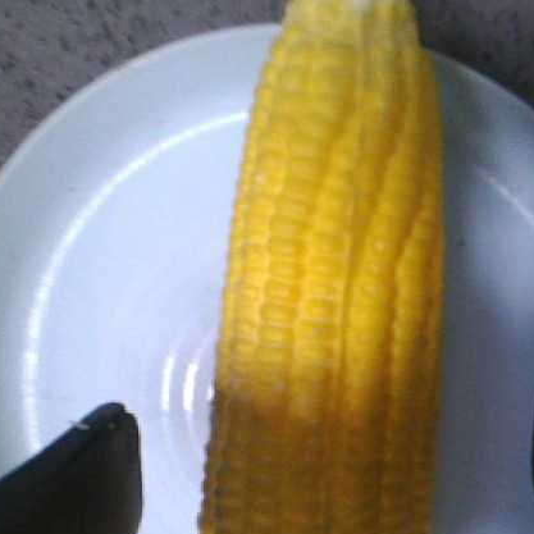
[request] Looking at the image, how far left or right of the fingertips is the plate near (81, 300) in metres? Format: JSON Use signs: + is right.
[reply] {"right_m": -0.072}
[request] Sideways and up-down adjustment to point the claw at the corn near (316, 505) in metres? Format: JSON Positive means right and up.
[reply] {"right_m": -0.005, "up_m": -0.005}
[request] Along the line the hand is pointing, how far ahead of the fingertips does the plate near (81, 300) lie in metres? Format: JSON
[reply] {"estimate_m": 0.063}
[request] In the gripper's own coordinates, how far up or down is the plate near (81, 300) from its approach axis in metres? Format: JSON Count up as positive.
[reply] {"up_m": 0.002}
